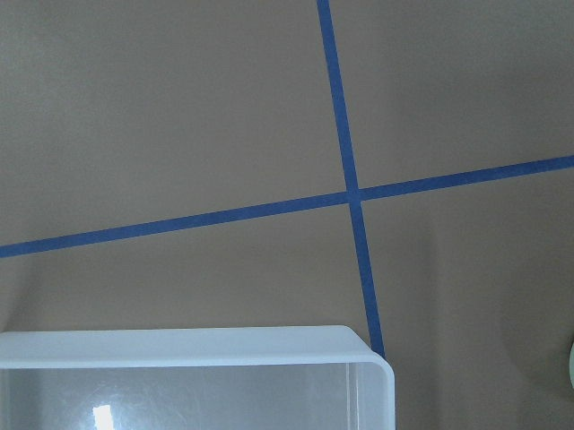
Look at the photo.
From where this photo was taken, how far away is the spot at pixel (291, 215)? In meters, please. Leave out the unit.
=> 0.338
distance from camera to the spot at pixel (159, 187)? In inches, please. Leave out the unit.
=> 13.4
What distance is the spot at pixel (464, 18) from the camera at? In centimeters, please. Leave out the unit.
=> 33.3
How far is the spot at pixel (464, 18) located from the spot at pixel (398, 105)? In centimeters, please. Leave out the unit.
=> 8.7
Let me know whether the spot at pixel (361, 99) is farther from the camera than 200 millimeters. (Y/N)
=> Y
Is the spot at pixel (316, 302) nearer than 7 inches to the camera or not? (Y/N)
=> N
